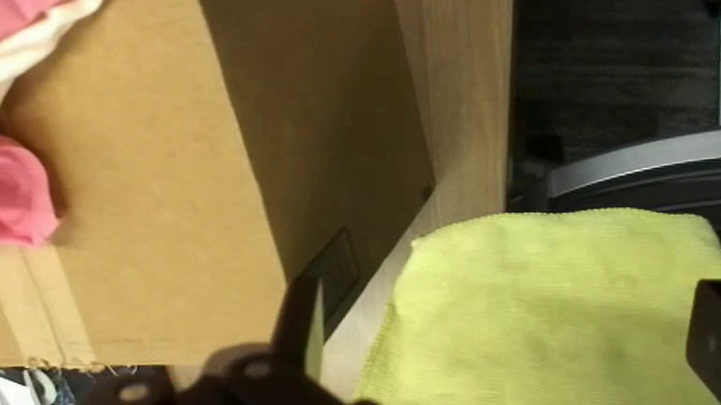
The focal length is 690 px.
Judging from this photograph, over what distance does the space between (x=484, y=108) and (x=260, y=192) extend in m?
0.269

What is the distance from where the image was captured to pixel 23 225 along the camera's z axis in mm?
392

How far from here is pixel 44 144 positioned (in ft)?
1.271

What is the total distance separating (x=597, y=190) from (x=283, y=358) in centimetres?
70.1

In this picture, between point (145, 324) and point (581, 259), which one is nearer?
point (581, 259)

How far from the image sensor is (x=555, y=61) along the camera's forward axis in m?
1.244

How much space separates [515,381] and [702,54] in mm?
1070

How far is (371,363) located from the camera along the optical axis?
0.306m

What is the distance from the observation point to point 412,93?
56.3 centimetres

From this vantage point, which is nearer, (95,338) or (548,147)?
(95,338)

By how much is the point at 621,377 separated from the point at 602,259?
0.069 m

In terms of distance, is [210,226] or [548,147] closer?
[210,226]

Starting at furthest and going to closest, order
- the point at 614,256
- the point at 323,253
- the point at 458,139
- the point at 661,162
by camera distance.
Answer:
the point at 661,162, the point at 458,139, the point at 323,253, the point at 614,256

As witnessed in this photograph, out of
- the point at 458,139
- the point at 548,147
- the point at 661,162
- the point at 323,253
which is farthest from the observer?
the point at 548,147

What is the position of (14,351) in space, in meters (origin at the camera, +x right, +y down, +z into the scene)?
(-0.234, 0.101, 0.472)

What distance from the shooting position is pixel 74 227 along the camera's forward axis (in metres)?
0.404

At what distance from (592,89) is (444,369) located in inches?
41.70

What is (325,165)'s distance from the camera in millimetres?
413

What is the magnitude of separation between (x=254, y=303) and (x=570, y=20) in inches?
39.73

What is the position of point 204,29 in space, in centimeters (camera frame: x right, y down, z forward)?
(-7.2, -8.0, 32.2)

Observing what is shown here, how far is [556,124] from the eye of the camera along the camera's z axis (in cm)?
128.5

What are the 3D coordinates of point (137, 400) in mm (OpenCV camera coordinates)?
(-34, 30, 105)

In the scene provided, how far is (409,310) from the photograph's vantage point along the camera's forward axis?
0.328 metres
